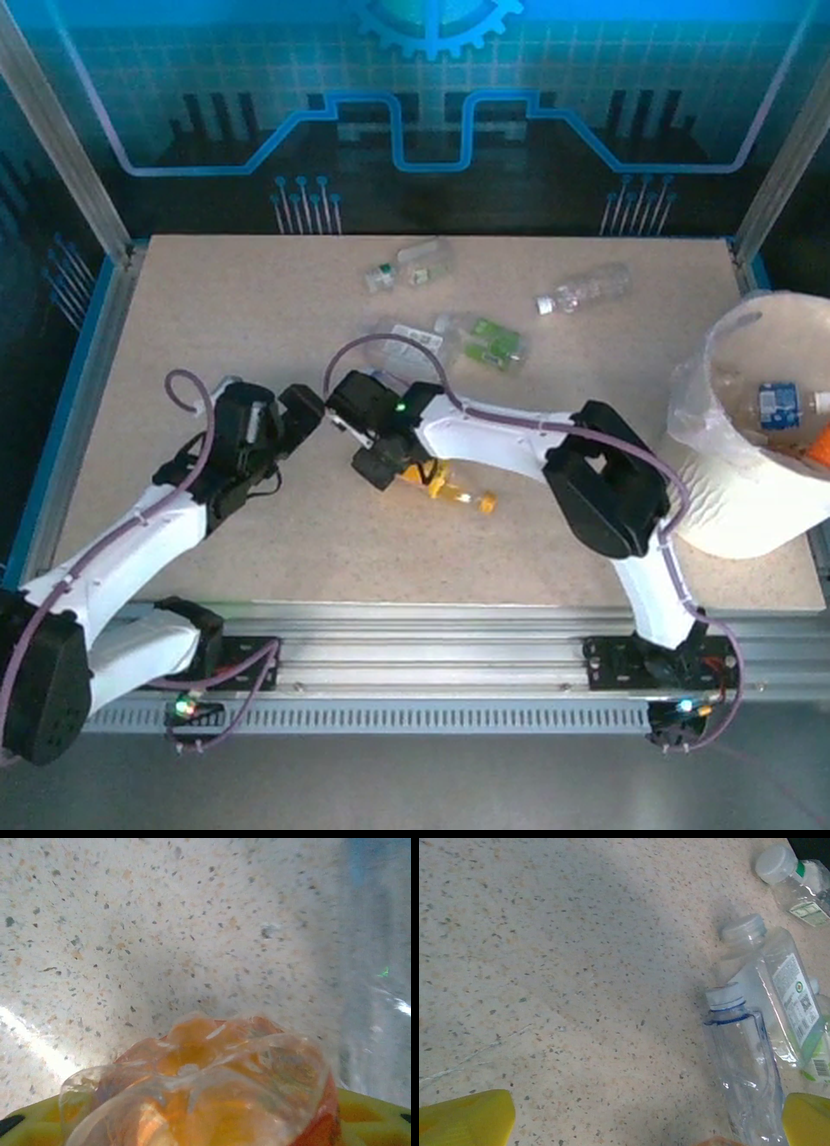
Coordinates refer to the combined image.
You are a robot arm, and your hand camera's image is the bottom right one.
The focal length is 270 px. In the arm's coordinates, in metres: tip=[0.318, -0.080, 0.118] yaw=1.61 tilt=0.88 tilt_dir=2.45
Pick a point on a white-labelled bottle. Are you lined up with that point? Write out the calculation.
White-labelled bottle: pixel (781, 987)
Going straight down, the gripper lands at: (544, 1075)
Offset right in the image ~ 0.210 m
Offset up in the image ~ 0.077 m
Image right, in the arm's axes = (cos(yaw), sin(yaw)) = (cos(1.61), sin(1.61)) = (-0.039, 0.999)
Image up, in the arm's axes = (-sin(yaw), cos(yaw)) = (-0.999, -0.039)
Move = offset right * image right + offset up * image up = 0.210 * (-0.039, 0.999) + 0.077 * (-0.999, -0.039) = (-0.085, 0.207) m
New position = tip + move = (0.318, -0.080) + (-0.085, 0.207) = (0.233, 0.127) m
Distance to move = sqrt((-0.085)**2 + 0.207**2) = 0.224 m
Lined up (within 0.02 m)? 0.224 >= 0.02, so no
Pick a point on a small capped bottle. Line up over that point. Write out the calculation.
Small capped bottle: pixel (802, 886)
Going straight down, the gripper lands at: (544, 1075)
Offset right in the image ~ 0.299 m
Offset up in the image ~ 0.221 m
Image right, in the arm's axes = (cos(yaw), sin(yaw)) = (cos(1.61), sin(1.61)) = (-0.039, 0.999)
Image up, in the arm's axes = (-sin(yaw), cos(yaw)) = (-0.999, -0.039)
Move = offset right * image right + offset up * image up = 0.299 * (-0.039, 0.999) + 0.221 * (-0.999, -0.039) = (-0.232, 0.290) m
New position = tip + move = (0.318, -0.080) + (-0.232, 0.290) = (0.086, 0.210) m
Distance to move = sqrt((-0.232)**2 + 0.290**2) = 0.371 m
Lined up before the move (within 0.02 m)? 0.371 >= 0.02, so no
